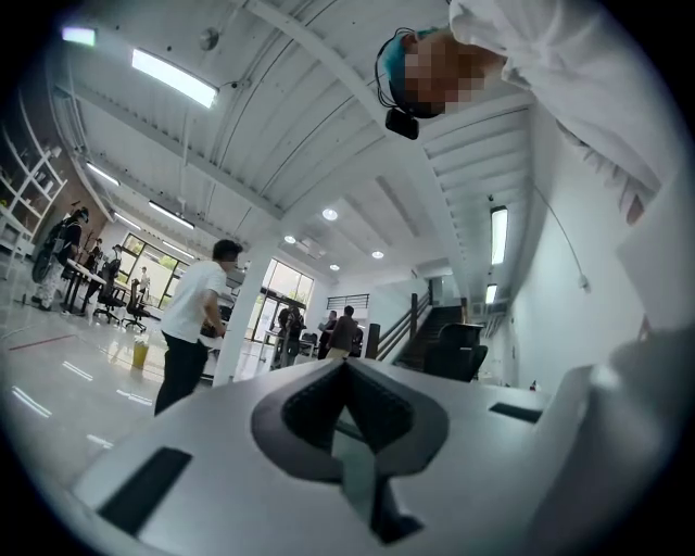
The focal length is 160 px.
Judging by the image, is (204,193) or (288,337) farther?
(288,337)

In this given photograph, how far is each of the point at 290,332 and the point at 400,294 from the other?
8.931 ft

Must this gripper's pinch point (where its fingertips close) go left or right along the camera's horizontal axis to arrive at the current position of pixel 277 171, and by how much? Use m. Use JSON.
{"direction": "left", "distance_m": 0.865}

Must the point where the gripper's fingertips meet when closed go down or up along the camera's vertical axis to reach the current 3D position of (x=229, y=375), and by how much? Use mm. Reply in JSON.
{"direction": "down", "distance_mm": 1268}

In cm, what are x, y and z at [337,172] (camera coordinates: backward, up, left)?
(-159.5, 115.4, 11.0)

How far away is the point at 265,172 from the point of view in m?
1.729

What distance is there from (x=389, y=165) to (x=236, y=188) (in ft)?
6.495

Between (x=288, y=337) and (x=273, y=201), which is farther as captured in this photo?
(x=288, y=337)

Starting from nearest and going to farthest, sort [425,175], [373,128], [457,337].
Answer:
[457,337] < [373,128] < [425,175]

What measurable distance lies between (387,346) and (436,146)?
10.291 ft

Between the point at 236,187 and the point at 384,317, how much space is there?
3311mm

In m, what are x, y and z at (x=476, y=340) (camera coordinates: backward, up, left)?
(-0.906, -0.422, -0.873)

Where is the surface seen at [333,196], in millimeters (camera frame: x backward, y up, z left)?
(-1793, 964, 156)

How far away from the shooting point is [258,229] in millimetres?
2911

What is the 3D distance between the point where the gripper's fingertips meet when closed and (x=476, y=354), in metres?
1.255

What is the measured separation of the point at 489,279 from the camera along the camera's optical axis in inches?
117.69

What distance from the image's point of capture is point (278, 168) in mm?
1680

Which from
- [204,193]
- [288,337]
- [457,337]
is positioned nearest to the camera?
[457,337]

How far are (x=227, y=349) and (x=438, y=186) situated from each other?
321.9 centimetres

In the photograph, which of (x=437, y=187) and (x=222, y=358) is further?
(x=222, y=358)

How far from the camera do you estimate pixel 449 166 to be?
1318 mm

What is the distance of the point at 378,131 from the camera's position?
3.870 feet

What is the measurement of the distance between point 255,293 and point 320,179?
1851mm

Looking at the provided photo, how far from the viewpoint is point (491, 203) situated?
1512 mm

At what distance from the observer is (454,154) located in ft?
3.893

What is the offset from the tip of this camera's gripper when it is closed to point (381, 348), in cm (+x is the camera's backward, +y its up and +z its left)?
(-267.5, -120.2, -61.0)

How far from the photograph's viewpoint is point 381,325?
2986mm
